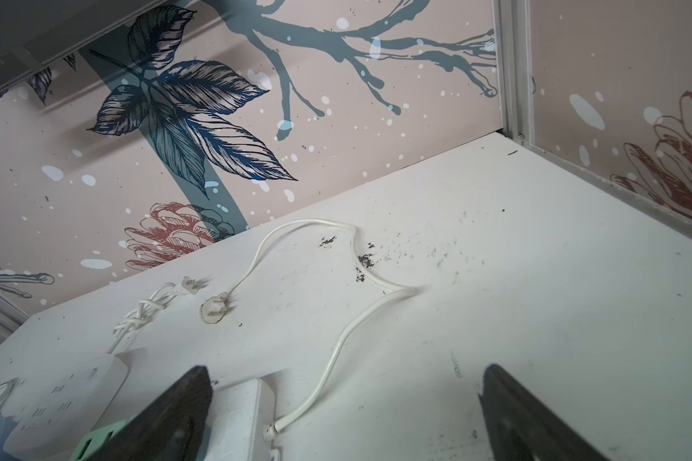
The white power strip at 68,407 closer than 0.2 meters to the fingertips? No
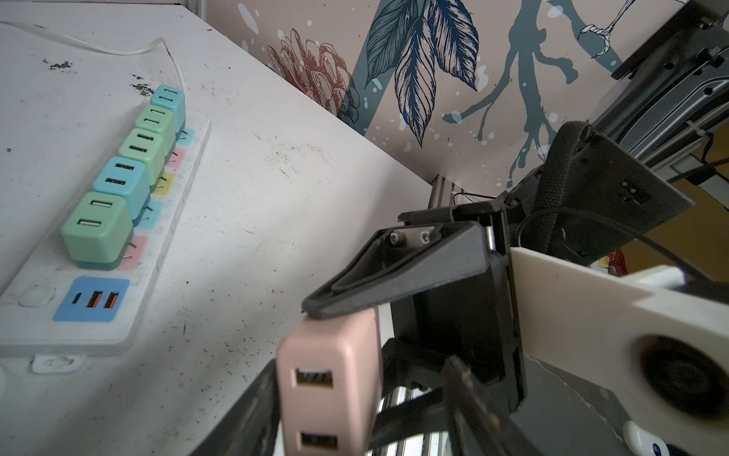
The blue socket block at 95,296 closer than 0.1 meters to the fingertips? No
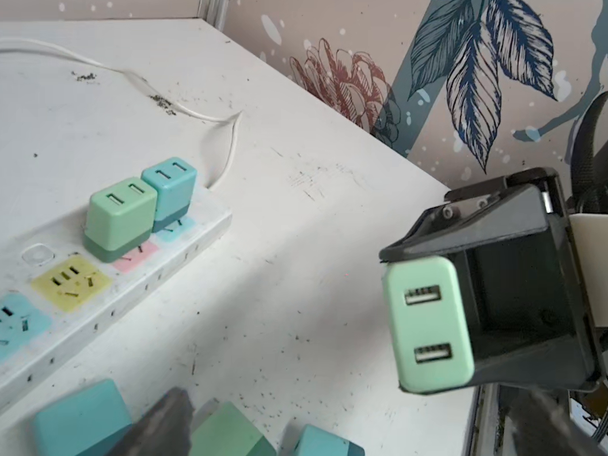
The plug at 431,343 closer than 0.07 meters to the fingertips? Yes
